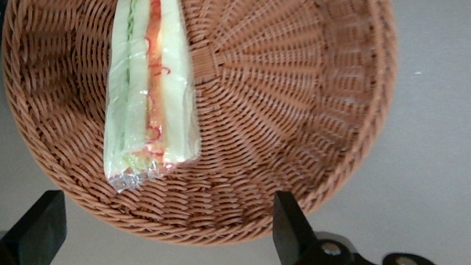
In the wrist camera image, what side-to-side and up-down translation aligns the tool tip with the white triangle sandwich?
A. left: 1.7 centimeters, down: 3.8 centimeters
B. left: 1.7 centimeters, up: 3.8 centimeters
Answer:
B.
whats the distance gripper tips -> the round brown wicker basket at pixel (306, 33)
A. 19.3 centimeters
B. 11.4 centimeters
Answer:
A.
How far must the end effector move forward until its tips are level with the white triangle sandwich?
A. 3.6 centimeters
B. 1.9 centimeters
C. 6.7 centimeters
D. 12.5 centimeters
Answer:
C.
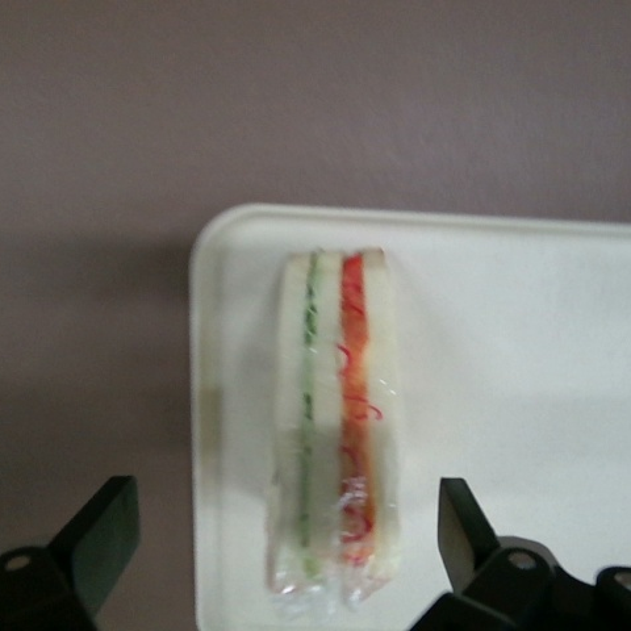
In the wrist camera image, what side-to-side and up-down translation aligns the tool tip with the sandwich? Measure in cm.
Answer:
Right: 1.5 centimeters, up: 0.3 centimeters
How far must the end effector move forward until its tips are level with the sandwich?
A. 3.7 centimeters
B. 0.6 centimeters
C. 2.0 centimeters
D. 1.1 centimeters
Answer:
A.
